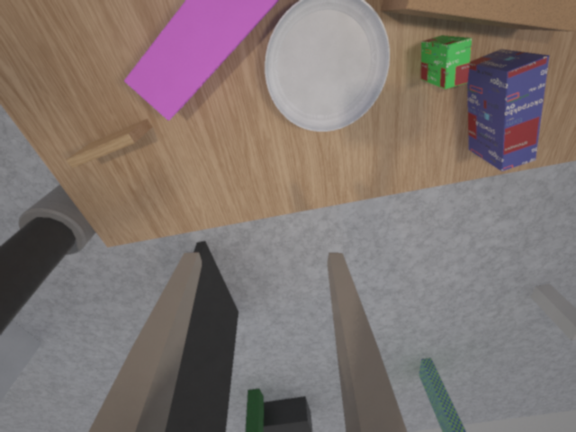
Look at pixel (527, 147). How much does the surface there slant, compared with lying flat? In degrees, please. 0
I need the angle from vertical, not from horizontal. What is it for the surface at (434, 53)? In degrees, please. 0
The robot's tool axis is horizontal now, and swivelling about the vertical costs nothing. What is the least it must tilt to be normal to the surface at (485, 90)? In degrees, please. 0
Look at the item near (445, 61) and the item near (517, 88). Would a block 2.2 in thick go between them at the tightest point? No.
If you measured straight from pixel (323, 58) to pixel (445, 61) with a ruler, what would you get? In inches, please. 5.0
